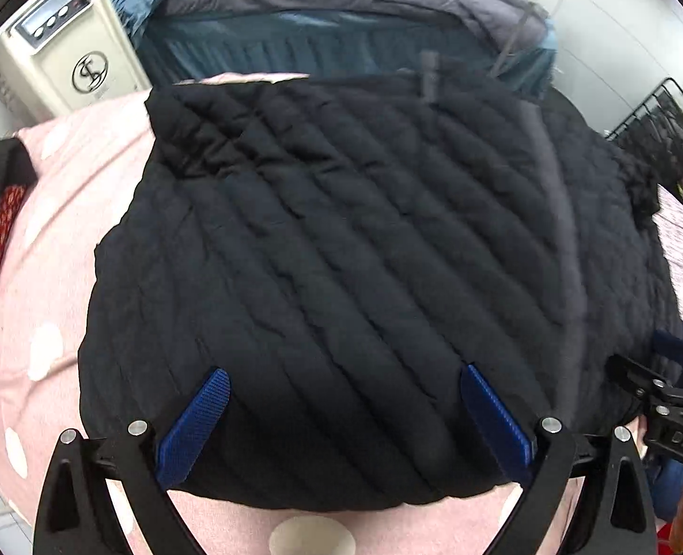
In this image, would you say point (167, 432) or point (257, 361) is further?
point (257, 361)

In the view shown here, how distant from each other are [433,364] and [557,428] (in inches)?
2.31

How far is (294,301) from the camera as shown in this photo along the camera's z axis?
132 mm

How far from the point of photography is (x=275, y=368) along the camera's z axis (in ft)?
0.380

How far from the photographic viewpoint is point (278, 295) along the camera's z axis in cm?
13.3

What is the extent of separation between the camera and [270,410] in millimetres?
109

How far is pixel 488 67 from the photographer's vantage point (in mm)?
475

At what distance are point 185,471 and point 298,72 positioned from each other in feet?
3.315

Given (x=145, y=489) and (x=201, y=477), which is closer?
(x=145, y=489)

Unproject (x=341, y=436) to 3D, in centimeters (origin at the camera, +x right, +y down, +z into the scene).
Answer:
(0.0, 6.3, 10.4)

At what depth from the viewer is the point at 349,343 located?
11.7cm

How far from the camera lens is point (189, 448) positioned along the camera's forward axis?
0.070 meters

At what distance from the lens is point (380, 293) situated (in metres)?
0.128

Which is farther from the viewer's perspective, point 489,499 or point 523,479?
point 489,499

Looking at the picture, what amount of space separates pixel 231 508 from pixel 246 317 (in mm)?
184

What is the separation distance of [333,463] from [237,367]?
58 mm

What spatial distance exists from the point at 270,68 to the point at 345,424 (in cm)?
106.4

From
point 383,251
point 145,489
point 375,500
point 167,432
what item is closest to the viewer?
point 145,489

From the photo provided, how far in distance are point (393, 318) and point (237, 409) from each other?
0.078 meters

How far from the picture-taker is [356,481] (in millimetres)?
97

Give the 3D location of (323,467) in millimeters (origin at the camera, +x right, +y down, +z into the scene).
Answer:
(-7, 77, 100)

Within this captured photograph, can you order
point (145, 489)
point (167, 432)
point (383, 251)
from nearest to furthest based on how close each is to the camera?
1. point (145, 489)
2. point (167, 432)
3. point (383, 251)

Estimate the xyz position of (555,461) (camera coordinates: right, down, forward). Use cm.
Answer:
(5.2, 4.4, 4.5)
